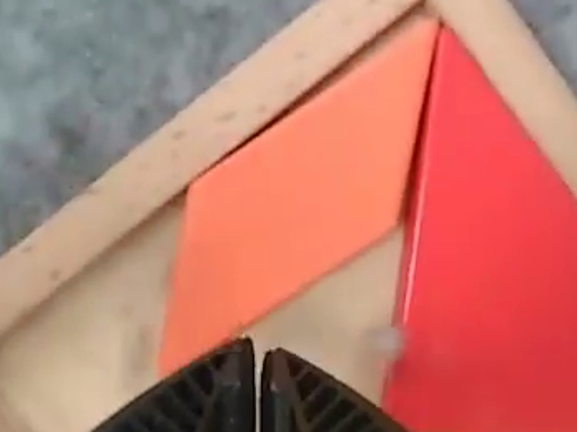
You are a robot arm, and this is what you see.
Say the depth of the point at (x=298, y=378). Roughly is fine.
roughly 11 cm
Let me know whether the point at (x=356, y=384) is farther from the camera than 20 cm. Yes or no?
no
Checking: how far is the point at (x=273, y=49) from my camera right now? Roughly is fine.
roughly 12 cm
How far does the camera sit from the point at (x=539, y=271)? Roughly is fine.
roughly 13 cm
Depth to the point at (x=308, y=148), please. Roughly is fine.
roughly 13 cm
